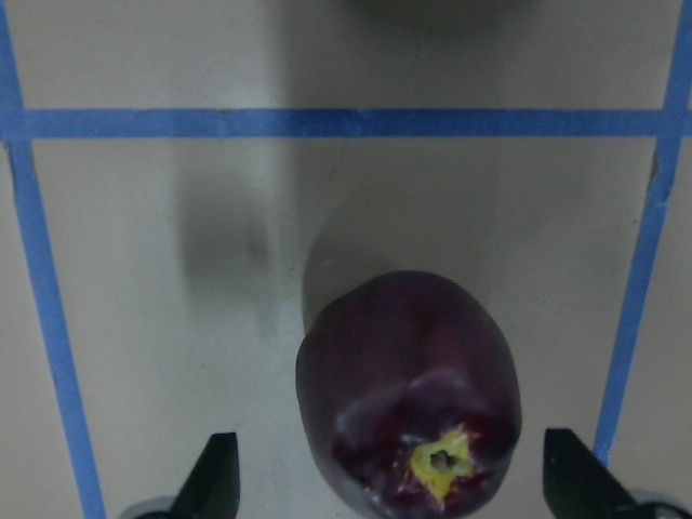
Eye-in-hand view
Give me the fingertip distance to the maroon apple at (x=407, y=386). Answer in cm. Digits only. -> 2.9
